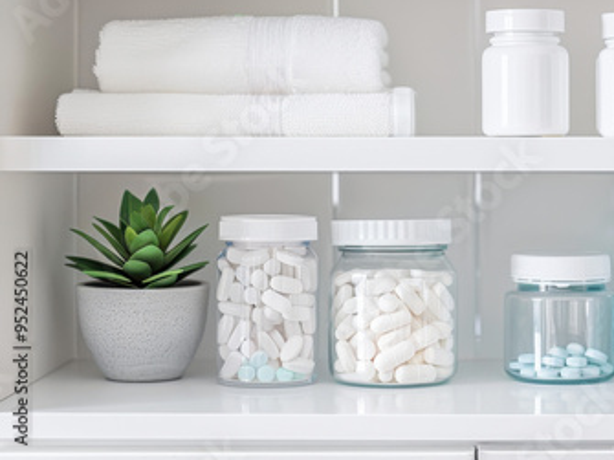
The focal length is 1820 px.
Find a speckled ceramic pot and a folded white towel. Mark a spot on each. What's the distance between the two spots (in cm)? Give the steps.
Speckled ceramic pot: pixel (142, 328), depth ≈ 151.7 cm
Folded white towel: pixel (237, 114), depth ≈ 148.7 cm
Offset in the image plane ≈ 19.6 cm
Depth offset = 151.7 - 148.7 = 3.0 cm
Total distance = √(offset in the image plane² + depth offset²) = √(19.6² + 3.0²) = 19.8 cm
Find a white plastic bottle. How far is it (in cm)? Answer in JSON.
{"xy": [526, 74], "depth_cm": 146.6}
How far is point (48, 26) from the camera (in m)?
1.57
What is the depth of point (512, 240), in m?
1.66
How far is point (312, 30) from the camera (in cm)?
150.7
